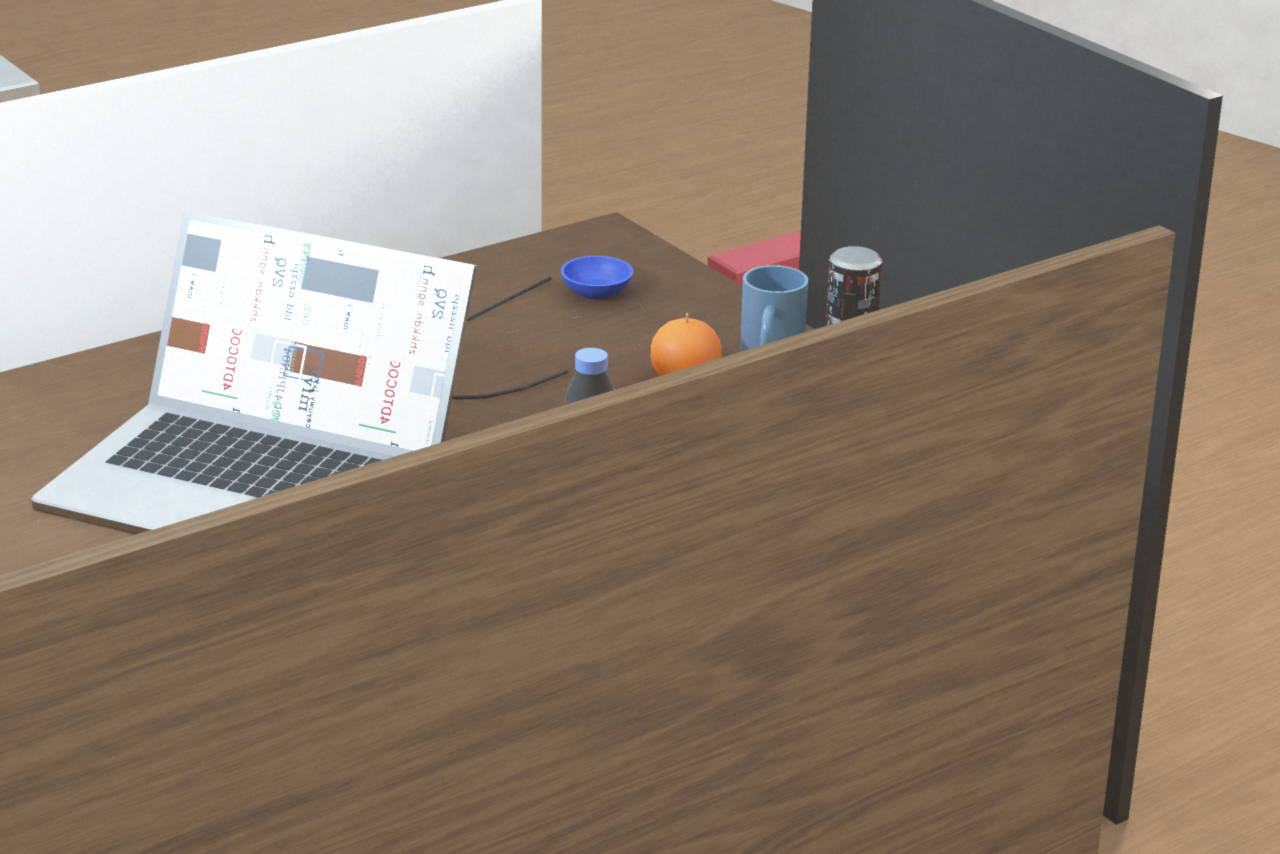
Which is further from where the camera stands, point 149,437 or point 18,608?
point 149,437

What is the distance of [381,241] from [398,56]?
0.230 metres

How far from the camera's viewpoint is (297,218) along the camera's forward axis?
9.915 feet

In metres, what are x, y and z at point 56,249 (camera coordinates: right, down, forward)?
(-0.643, -0.196, 2.855)

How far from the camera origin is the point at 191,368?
101.20 inches

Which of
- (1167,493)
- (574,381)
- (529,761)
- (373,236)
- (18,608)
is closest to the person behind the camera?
(18,608)

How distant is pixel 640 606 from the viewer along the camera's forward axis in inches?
82.99

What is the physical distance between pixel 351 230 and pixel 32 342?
409mm

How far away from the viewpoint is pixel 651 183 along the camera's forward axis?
4.744 m

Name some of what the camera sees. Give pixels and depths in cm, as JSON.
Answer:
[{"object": "bowl", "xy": [596, 276], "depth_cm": 288.1}, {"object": "laptop", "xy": [275, 374], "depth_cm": 254.0}]

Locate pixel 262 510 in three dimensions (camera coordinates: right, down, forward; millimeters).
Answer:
(-270, 60, 1848)

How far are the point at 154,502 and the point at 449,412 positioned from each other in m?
0.292

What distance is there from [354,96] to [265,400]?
581 millimetres

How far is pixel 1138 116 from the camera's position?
2711 millimetres

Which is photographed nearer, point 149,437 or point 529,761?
point 529,761

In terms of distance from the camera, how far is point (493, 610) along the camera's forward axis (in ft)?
6.611

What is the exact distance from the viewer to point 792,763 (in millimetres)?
2299

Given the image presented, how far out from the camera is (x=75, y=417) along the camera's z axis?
2.581 meters
